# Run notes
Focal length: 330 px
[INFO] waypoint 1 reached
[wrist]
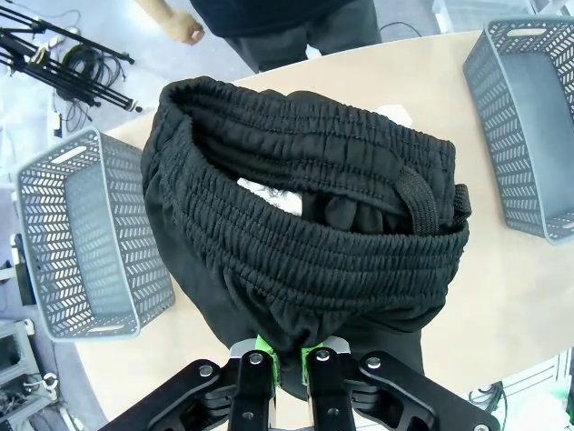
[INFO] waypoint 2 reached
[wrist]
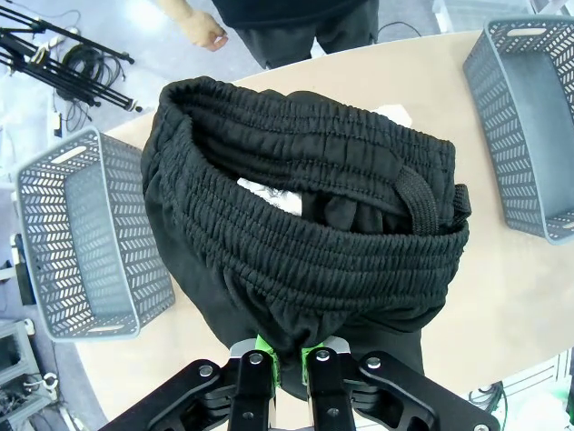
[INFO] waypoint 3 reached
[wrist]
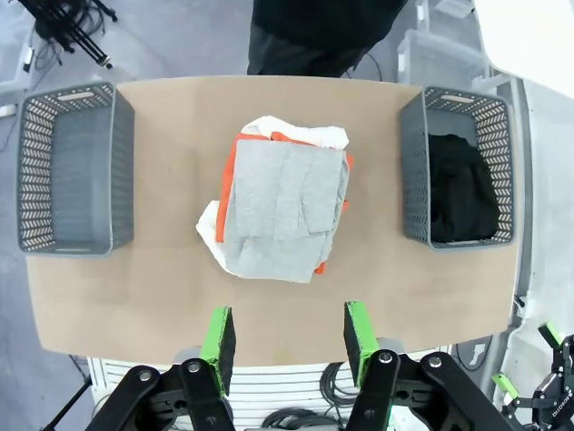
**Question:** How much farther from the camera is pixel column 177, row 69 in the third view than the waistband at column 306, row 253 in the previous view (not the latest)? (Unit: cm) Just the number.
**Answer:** 132.9

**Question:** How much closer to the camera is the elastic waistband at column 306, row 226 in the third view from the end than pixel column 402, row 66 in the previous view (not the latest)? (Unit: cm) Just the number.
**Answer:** 34.8

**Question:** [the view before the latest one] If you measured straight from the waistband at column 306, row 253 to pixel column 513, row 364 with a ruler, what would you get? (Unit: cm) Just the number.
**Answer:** 56.2

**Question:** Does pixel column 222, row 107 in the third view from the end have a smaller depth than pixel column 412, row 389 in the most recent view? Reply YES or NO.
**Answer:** NO

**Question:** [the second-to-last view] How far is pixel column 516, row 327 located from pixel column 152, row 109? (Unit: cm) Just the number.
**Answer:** 162.1

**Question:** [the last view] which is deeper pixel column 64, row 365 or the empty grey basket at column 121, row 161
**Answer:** pixel column 64, row 365

